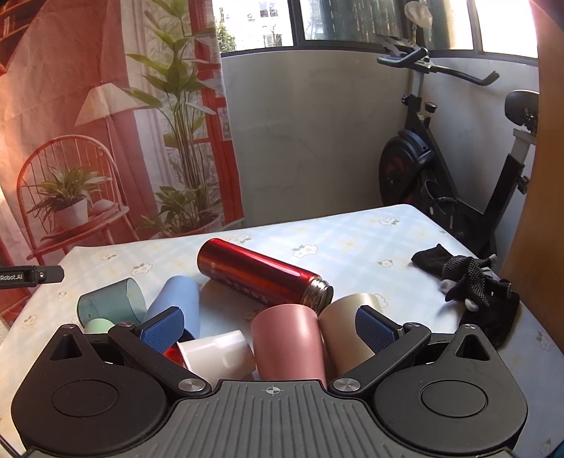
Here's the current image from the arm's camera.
[request] Measure the straight-line distance from the surface at (79, 191) to the pink cup seen at (289, 344).
[reply] ~94.5 cm
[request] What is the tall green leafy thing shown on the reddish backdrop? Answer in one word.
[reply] Plant
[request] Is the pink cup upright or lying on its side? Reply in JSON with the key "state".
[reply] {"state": "upside down"}
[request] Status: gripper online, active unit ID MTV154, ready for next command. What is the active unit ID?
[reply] The active unit ID is MTV154.
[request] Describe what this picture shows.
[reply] A black two-fingered gripper with blue pads reaches over a table holding several colored cups, a shiny red cylinder and a dark bundle of cloth, in a room with windows and printed plant scenery.
[request] Is the pink cup seen at (289, 344) farther from the camera than the surface at (182, 214), or is it the other way around?
[reply] the surface at (182, 214)
